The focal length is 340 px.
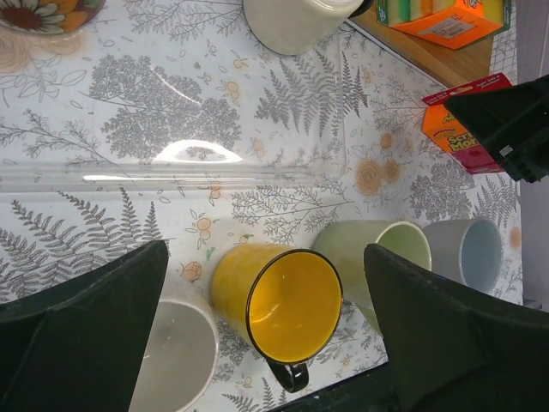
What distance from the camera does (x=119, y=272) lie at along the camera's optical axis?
0.104 m

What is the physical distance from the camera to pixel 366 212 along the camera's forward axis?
1.332 feet

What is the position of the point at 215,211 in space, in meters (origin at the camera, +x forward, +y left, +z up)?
(0.312, 0.048, -0.002)

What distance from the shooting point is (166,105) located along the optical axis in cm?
28.9

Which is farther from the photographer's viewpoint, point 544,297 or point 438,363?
point 544,297

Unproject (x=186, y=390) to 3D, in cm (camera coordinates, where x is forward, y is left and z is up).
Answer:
(22.1, 5.4, -12.0)

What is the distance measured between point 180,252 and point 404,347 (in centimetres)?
22.5

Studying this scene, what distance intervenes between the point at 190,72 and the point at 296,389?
0.284m

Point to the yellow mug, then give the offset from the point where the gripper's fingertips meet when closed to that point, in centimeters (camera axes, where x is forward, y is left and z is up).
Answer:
[279, 296], offset (17.8, -1.2, -6.7)

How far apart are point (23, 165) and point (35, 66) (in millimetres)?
73

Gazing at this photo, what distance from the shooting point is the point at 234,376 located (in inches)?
12.70

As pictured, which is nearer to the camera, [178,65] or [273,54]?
[178,65]

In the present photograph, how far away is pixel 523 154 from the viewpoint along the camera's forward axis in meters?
0.286

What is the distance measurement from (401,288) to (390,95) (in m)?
0.377

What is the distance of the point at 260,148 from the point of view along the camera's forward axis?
33.4 centimetres

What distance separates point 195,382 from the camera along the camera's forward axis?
0.223 meters

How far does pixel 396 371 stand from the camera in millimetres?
112

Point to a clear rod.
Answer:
[172, 176]

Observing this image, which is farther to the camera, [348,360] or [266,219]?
[348,360]
